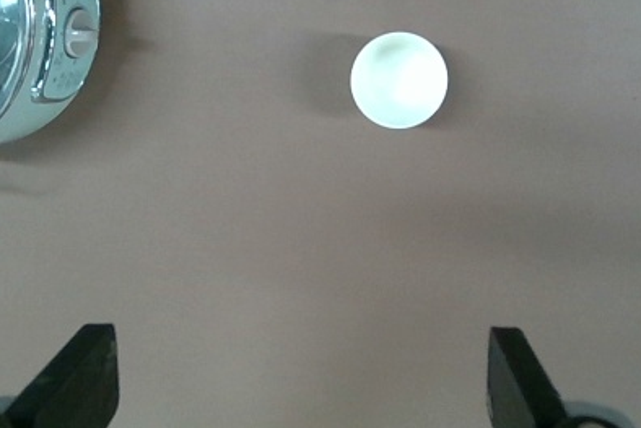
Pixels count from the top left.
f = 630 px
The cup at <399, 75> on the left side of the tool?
no
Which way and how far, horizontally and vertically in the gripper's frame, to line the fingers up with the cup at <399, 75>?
right: 5.6 centimeters, up: 6.9 centimeters
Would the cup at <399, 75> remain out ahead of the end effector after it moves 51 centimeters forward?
no
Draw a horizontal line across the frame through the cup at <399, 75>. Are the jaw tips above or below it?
below
